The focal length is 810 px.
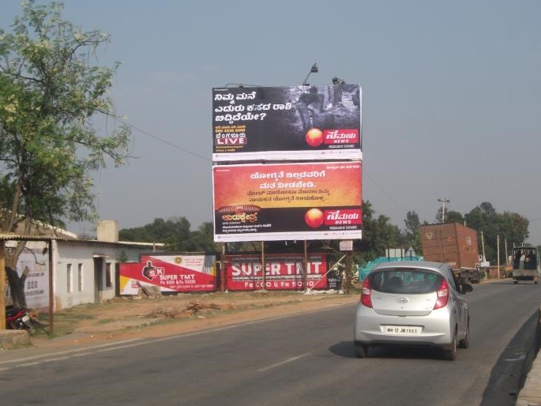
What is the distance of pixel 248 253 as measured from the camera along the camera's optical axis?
49491 millimetres

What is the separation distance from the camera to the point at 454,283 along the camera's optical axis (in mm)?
14708

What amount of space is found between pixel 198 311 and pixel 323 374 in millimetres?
19750

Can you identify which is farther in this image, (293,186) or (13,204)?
(293,186)

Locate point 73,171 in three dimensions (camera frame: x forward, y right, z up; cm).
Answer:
(2345, -567, 90)

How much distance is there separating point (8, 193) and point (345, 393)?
16609mm

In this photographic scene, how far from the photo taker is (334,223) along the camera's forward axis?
142 ft

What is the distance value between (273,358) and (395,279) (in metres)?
2.66

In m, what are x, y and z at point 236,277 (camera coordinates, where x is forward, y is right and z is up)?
(49.65, -2.07, -4.56)

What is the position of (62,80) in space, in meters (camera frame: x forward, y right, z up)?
(23.63, -6.05, 3.56)

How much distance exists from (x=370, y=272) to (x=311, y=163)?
29.2m

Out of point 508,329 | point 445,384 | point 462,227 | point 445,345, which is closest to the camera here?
point 445,384

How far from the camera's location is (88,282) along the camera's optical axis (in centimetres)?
4268

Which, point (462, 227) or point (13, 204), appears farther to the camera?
point (462, 227)

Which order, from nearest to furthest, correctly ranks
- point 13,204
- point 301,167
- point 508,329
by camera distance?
point 508,329
point 13,204
point 301,167

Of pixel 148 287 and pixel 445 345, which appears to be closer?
pixel 445 345

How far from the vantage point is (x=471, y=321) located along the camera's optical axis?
23122 millimetres

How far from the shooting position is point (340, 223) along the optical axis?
4334 centimetres

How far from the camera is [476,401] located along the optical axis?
9.72 m

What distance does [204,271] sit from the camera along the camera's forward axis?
5023 centimetres

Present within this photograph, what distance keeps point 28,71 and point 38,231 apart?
5254 mm

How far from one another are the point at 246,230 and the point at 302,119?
6628mm

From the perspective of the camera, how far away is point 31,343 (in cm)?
1951
